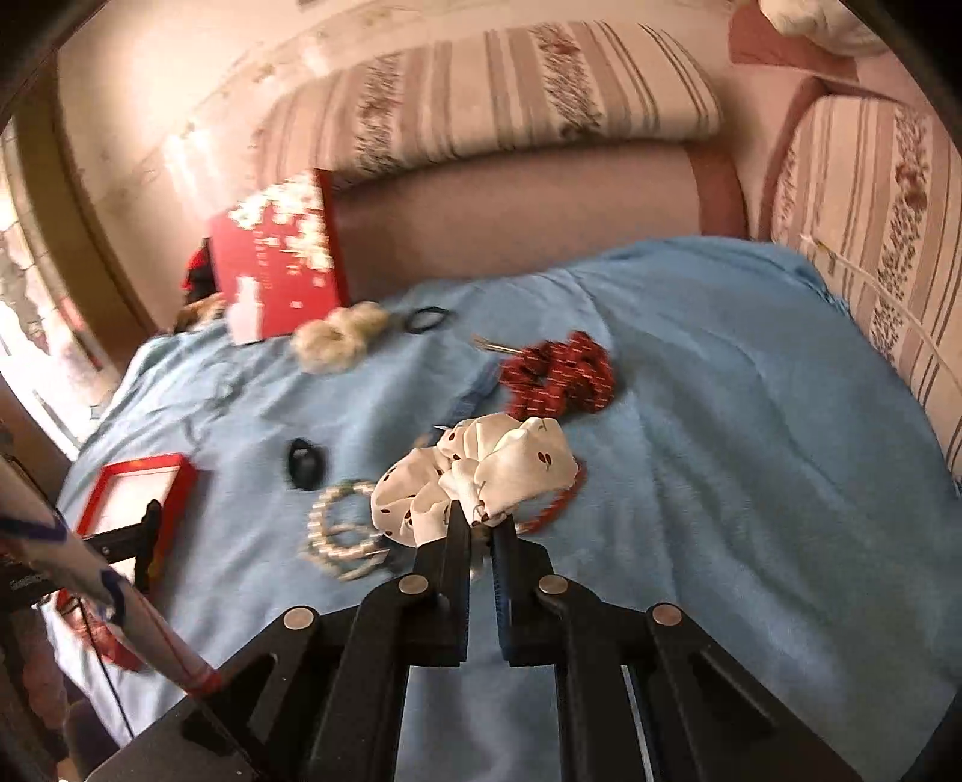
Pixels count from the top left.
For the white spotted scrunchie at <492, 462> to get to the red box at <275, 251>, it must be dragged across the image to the left.
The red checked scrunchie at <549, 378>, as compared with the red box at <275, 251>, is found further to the right in the image.
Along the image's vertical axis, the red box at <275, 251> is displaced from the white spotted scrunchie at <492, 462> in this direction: up.
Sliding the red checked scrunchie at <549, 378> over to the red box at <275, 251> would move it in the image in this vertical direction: up.
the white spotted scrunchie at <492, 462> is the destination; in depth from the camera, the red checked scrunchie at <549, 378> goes closer
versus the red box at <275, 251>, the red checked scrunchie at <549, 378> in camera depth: closer
